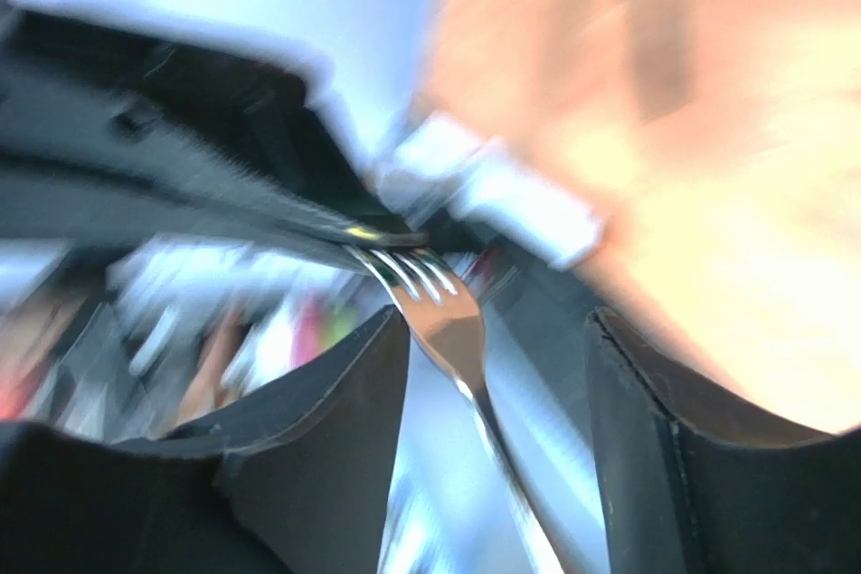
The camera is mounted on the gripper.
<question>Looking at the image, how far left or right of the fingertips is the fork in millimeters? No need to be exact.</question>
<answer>left: 15 mm</answer>
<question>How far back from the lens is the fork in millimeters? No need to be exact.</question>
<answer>approximately 149 mm</answer>
